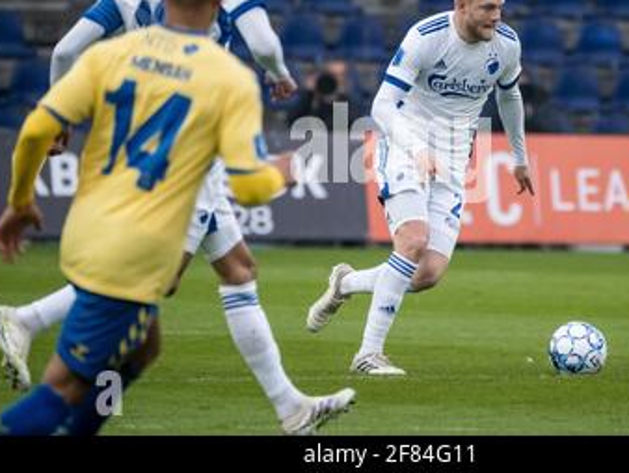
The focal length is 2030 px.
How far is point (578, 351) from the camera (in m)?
11.67
